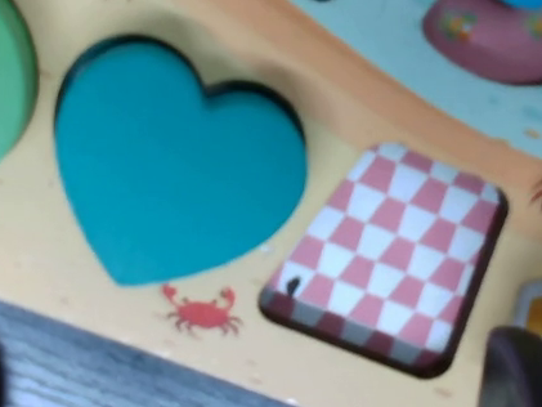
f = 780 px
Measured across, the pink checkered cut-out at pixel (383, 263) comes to 28 millimeters.
